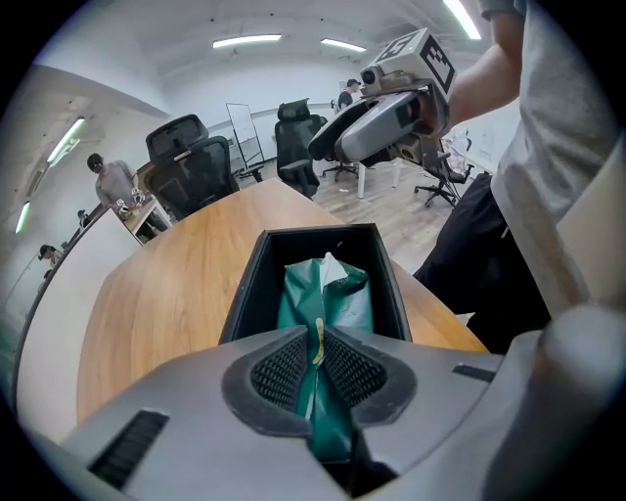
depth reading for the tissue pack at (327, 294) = 0.126 m
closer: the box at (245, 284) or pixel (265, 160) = The box at (245, 284)
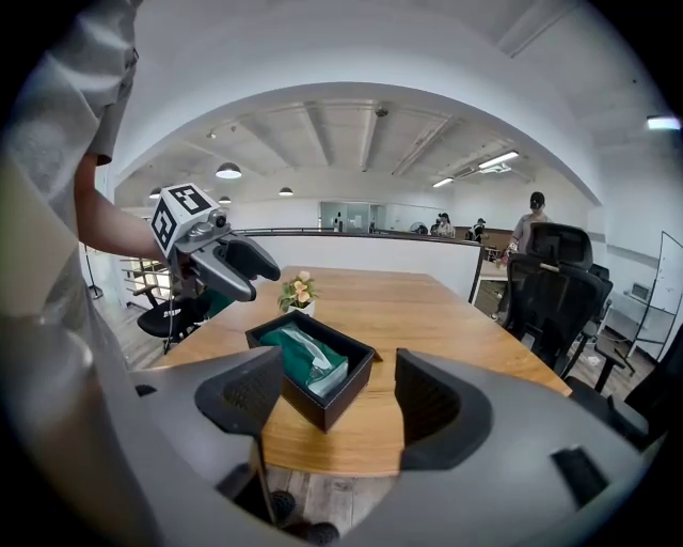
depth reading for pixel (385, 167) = 5.354 m
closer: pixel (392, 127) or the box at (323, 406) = The box at (323, 406)
